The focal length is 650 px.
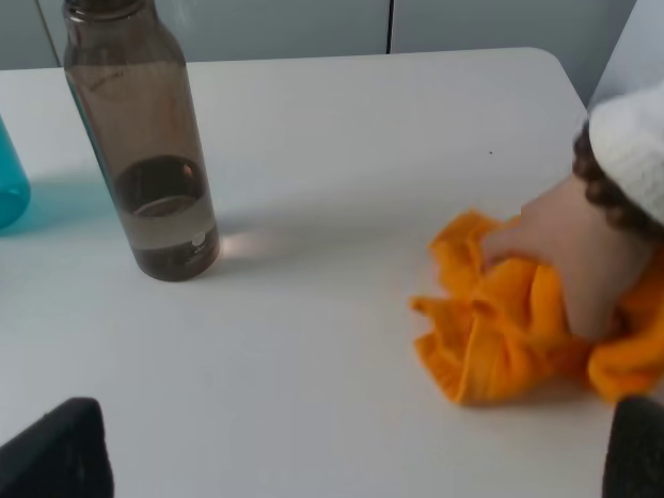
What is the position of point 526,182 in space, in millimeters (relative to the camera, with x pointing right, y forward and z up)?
(163, 546, 55)

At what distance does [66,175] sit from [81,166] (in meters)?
0.014

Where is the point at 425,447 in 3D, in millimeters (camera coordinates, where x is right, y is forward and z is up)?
(56, 389, -118)

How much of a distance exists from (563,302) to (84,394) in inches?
11.37

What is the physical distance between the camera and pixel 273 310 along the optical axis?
0.451 metres

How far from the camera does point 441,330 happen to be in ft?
1.378

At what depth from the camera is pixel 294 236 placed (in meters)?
0.498

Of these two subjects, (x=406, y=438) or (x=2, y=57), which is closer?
(x=406, y=438)

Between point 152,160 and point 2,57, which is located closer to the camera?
point 152,160

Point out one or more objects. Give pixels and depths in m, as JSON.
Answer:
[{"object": "crumpled orange cloth", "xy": [503, 324], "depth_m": 0.380}, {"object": "white sleeve", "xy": [637, 153], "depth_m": 0.286}]

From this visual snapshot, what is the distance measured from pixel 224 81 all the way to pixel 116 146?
10.87 inches

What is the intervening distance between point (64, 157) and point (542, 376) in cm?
41.4

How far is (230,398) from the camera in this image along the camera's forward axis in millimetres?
406

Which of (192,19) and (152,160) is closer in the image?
(152,160)

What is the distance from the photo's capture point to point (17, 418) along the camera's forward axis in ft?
1.293

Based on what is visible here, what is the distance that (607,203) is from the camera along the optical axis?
0.312 meters

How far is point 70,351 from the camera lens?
425mm

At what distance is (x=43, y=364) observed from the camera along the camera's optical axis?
0.419m
